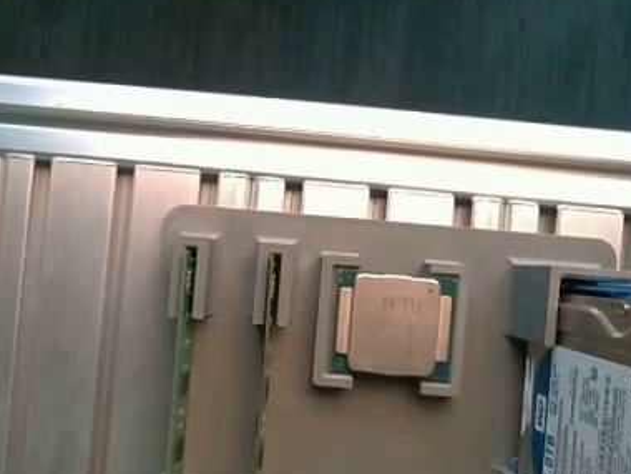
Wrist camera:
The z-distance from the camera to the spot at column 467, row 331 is 30.6 centimeters.
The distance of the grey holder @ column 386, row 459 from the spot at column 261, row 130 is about 16.3 centimeters.
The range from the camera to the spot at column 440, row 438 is 30.3 centimeters.
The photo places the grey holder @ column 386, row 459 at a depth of 30.0 centimeters.
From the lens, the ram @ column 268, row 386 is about 29.0 centimeters away.
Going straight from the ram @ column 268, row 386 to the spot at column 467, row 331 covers 9.4 centimeters.
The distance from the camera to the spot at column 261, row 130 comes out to 31.0 centimeters.
